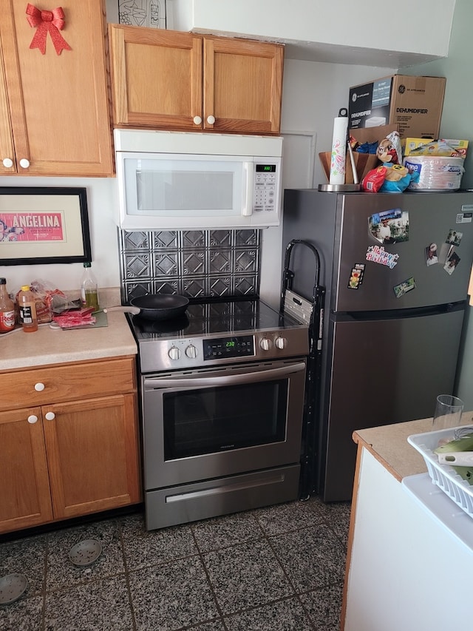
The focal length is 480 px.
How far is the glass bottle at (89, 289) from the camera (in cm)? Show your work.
Edge pixels: (88, 262), (92, 311)
True size ≈ 24.2 cm
Size in pixels = √((92 - 88)² + (311 - 262)²) = 49 px
Depth = focal length · true size / size in pixels = 480 · 24.2 / 49 = 237.1 cm
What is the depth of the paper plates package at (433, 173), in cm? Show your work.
Edge pixels: (403, 164), (463, 164)
True size ≈ 27.5 cm
Size in pixels = 463 - 403 = 60 px
Depth = focal length · true size / size in pixels = 480 · 27.5 / 60 = 220.0 cm
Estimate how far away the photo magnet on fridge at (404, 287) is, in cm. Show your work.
Edge pixels: (394, 293), (415, 282)
True size ≈ 10.8 cm
Size in pixels = √((415 - 394)² + (293 - 282)²) = 24 px
Depth = focal length · true size / size in pixels = 480 · 10.8 / 24 = 216.0 cm
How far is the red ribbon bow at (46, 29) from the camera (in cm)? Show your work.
Edge pixels: (58, 7), (58, 55)
True size ≈ 18.6 cm
Size in pixels = 55 - 7 = 48 px
Depth = focal length · true size / size in pixels = 480 · 18.6 / 48 = 186.0 cm
